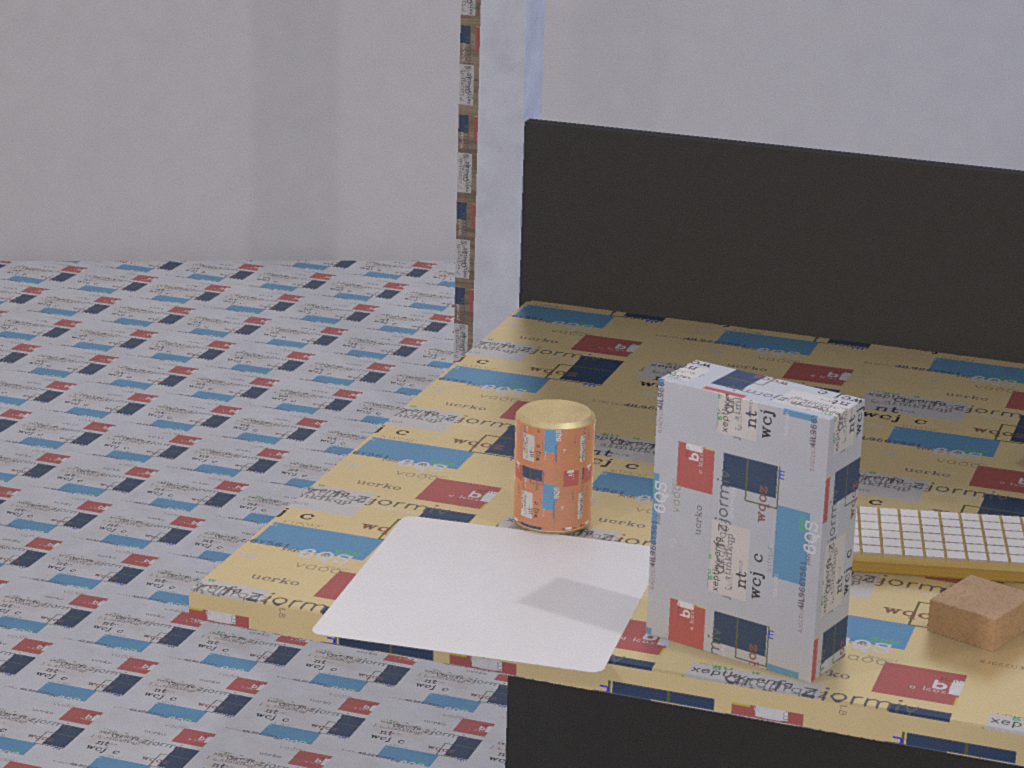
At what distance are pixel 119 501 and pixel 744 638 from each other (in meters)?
2.469

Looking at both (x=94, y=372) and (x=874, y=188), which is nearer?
(x=874, y=188)

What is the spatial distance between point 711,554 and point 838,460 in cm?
14.3

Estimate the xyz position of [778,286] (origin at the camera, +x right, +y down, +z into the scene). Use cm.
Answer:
(31.0, -11.3, 290.3)

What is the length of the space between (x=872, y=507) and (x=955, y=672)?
1.053 ft

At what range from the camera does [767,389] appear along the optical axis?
6.651 ft

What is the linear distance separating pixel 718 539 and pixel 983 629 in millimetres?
247

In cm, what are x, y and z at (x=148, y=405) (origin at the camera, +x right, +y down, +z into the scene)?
(-70.5, 4.2, 484.1)

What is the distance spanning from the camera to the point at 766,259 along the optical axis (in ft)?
9.507

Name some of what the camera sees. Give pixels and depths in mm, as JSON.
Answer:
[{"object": "can", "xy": [553, 466], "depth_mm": 2295}, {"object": "keyboard", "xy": [938, 544], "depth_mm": 2281}]

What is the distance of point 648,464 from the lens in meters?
2.501

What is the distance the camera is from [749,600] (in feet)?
6.734

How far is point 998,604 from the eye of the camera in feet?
6.975

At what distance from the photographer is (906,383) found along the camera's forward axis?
2758mm

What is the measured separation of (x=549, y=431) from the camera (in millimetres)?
2284

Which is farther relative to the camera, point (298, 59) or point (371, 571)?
point (298, 59)

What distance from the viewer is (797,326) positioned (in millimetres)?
2910

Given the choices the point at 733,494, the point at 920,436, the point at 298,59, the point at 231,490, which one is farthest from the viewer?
the point at 298,59
